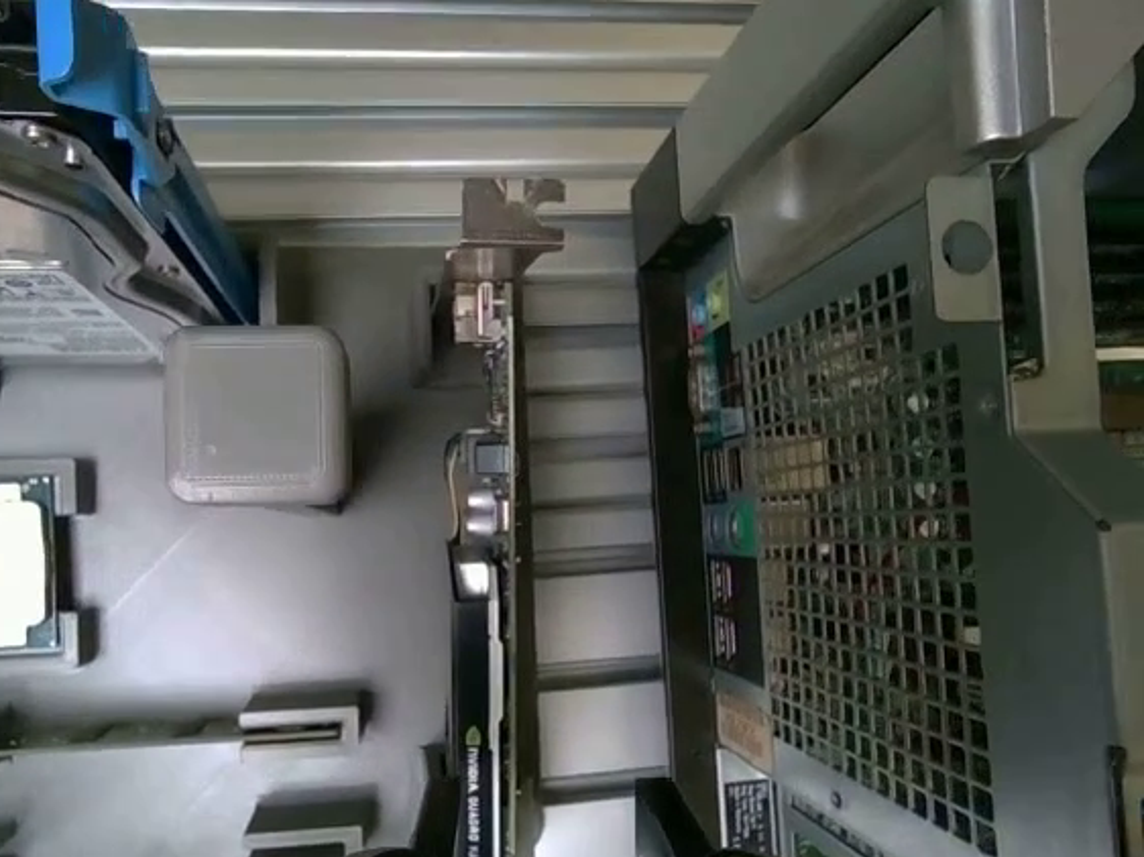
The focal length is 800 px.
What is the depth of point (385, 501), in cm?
26.9
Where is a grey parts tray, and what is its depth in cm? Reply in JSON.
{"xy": [373, 609], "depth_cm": 26.7}
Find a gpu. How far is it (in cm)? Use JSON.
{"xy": [483, 609], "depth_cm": 18.9}
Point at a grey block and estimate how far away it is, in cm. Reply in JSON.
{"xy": [257, 416], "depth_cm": 12.7}
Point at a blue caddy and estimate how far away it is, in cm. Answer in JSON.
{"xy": [90, 58], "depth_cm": 10.9}
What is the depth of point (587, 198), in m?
0.28
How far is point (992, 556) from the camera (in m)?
0.14
